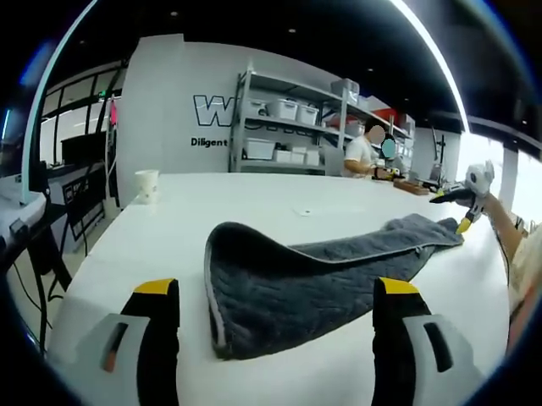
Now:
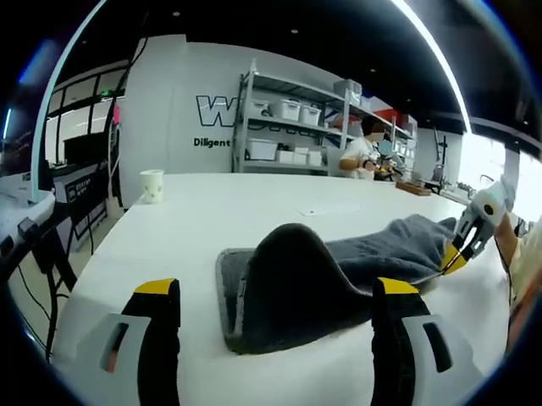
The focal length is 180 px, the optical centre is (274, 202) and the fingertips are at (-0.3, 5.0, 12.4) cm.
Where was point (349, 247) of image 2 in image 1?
[345, 247]
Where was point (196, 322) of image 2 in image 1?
[192, 324]
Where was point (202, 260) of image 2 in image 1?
[197, 261]
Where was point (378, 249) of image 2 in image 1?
[375, 248]
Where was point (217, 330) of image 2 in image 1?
[207, 334]
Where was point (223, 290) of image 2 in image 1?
[213, 293]
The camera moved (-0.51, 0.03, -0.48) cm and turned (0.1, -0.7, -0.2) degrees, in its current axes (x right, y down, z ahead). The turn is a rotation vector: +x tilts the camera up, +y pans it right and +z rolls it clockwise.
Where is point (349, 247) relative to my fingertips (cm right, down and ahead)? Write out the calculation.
In image 1: (345, 247)
Lens distortion: small
Without the rotation = (345, 247) rotated by (-0.1, 0.7, 0.2) degrees = (347, 248)
Shift in x = 347 − 349 = -2 px, too small to triangulate
Depth by eye ≈ 30.0 cm
Right of the camera ≈ 13.6 cm
Down from the camera ≈ 8.2 cm
From the fingertips = (right, down, depth) − fingertips = (13.6, 8.2, 30.0) − (-0.3, 5.0, 12.4) = (13.9, 3.2, 17.6) cm
Is that point where the fingertips would close? no
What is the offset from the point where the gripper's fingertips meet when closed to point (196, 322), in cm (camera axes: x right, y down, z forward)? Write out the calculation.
In image 1: (192, 324)
Lens distortion: too large to triangulate
Depth by eye ≈ 13.3 cm
Right of the camera ≈ -7.5 cm
Down from the camera ≈ 11.6 cm
From the fingertips = (right, down, depth) − fingertips = (-7.5, 11.6, 13.3) − (-0.3, 5.0, 12.4) = (-7.2, 6.6, 0.9) cm
Is that point where the fingertips would close? no
